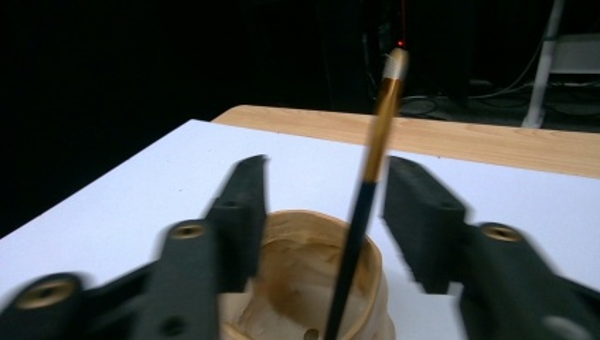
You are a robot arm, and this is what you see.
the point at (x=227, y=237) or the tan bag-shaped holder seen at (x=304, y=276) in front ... point at (x=227, y=237)
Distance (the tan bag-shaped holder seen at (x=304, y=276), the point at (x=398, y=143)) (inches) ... 8.6
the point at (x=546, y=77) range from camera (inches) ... 47.4
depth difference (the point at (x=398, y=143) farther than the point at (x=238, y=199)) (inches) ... 10.5
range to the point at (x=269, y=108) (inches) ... 20.8
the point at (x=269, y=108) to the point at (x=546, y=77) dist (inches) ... 49.5
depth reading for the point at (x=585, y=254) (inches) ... 6.9
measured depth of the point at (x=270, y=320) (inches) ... 7.1
